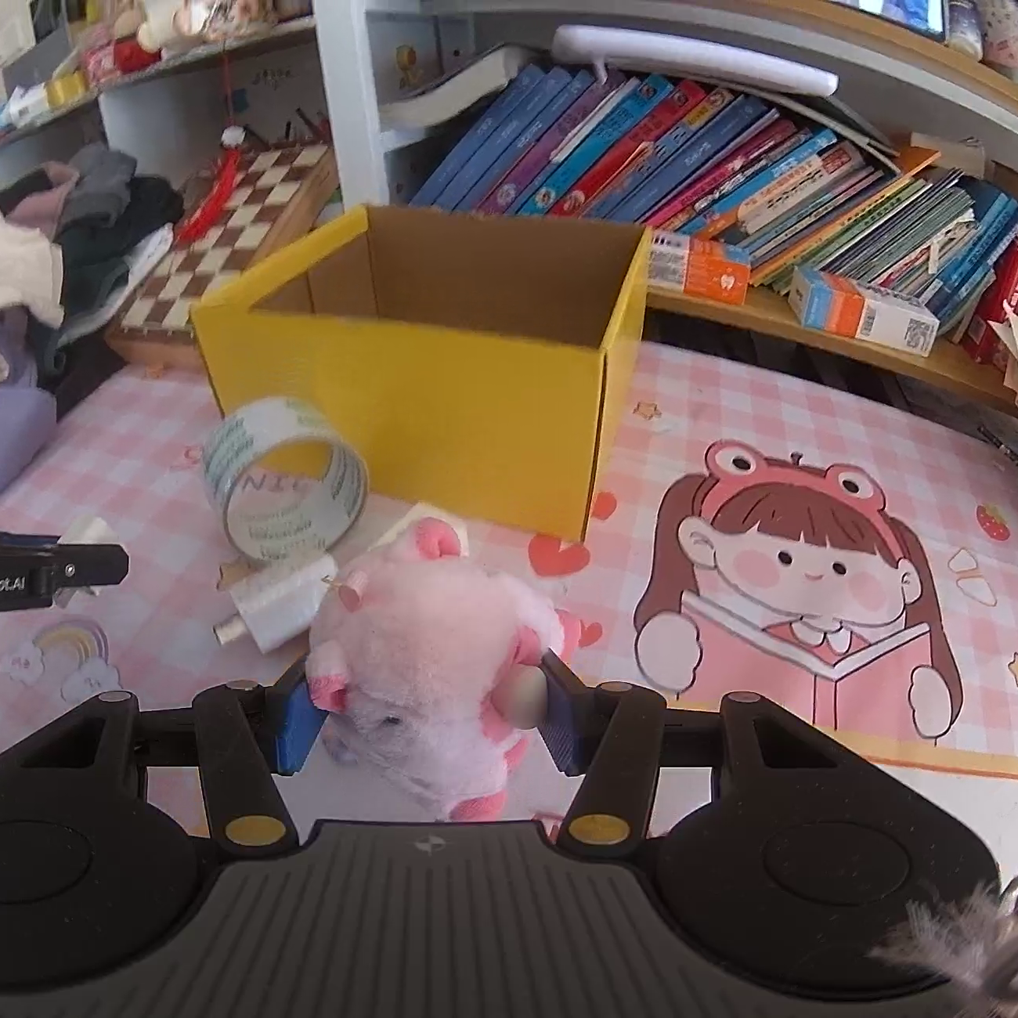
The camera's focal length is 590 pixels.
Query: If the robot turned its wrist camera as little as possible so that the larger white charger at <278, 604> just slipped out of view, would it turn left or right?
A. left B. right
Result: B. right
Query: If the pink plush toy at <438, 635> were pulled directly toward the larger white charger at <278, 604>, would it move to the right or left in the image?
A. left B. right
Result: A. left
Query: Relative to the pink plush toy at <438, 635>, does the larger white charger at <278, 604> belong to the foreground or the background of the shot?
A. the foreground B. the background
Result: B. the background
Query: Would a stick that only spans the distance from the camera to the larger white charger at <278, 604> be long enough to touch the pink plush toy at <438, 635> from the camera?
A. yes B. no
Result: A. yes
